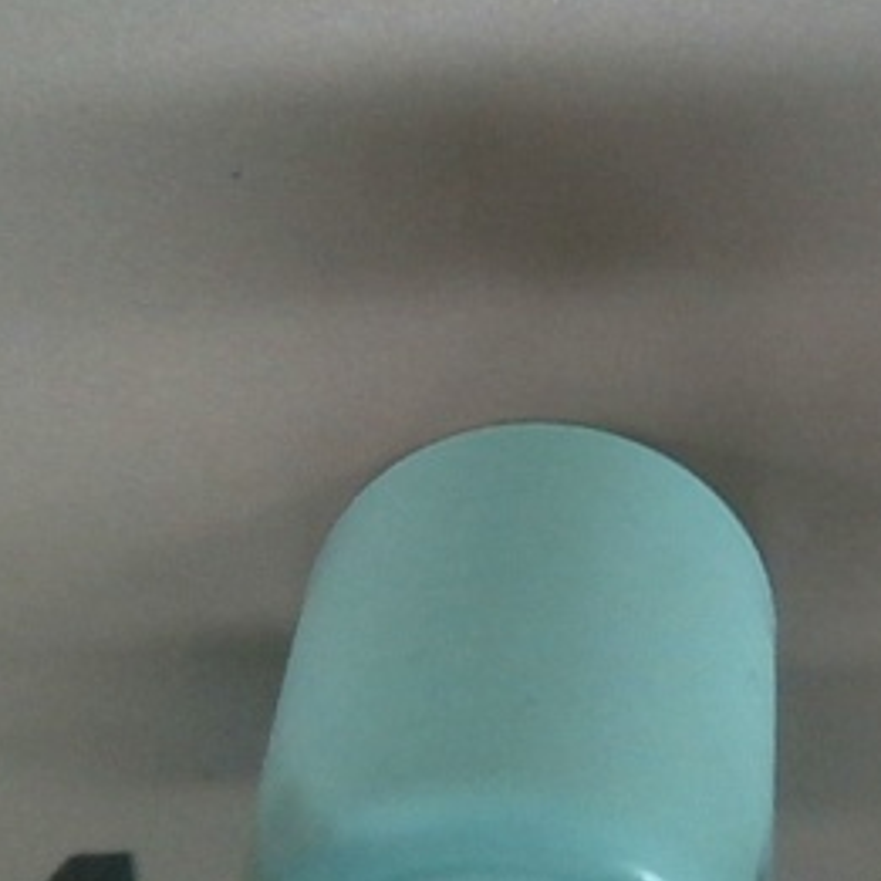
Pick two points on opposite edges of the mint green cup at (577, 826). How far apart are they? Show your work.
Actual size ≈ 5.5 cm
Opposite edges: (258, 810), (767, 836)
Size in the image = √((767 - 258)² + (836 - 810)²) = 510 px
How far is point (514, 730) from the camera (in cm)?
13.3
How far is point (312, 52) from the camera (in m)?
0.178
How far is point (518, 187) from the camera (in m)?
0.185
